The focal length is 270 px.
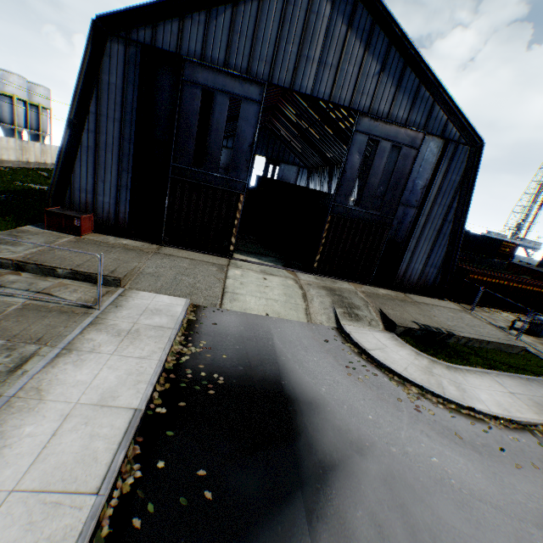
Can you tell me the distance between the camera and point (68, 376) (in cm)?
700

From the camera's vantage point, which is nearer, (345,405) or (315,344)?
(345,405)

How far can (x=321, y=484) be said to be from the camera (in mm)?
6086

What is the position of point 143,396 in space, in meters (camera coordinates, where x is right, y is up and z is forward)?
(-3.27, -3.21, 6.96)

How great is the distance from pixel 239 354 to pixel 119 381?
3.92 m

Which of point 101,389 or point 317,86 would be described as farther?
point 317,86

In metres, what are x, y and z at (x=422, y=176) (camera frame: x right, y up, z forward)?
(10.08, 6.29, 18.06)

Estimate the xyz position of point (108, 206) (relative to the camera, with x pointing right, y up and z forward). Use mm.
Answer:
(-10057, 3997, 16719)

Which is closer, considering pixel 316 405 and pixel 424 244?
pixel 316 405

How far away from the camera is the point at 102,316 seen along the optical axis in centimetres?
977

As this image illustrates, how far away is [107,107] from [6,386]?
14946 mm

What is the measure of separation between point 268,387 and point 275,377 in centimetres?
59

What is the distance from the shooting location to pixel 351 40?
15.2 m

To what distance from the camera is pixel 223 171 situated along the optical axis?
60250 millimetres

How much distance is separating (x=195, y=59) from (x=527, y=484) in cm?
2178

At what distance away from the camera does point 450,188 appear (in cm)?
1853

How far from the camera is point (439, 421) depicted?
8.98m

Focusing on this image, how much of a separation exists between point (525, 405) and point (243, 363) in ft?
36.9

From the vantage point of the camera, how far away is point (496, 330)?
17141 millimetres

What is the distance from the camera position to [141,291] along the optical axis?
12188 mm

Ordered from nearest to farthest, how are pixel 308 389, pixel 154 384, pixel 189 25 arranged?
pixel 154 384 → pixel 308 389 → pixel 189 25

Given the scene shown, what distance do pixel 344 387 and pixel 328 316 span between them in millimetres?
5147

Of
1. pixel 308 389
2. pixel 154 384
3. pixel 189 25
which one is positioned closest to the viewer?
pixel 154 384
